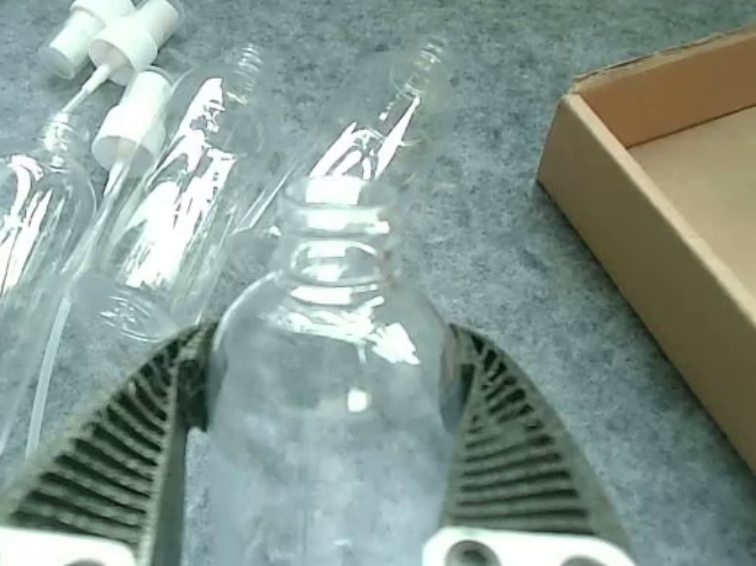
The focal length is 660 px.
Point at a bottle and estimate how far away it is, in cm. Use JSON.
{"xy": [336, 397], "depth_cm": 11.1}
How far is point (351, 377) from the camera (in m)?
0.111
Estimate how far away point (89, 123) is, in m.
0.260
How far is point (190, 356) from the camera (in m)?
0.117
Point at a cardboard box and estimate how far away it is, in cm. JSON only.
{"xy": [689, 253], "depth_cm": 16.9}
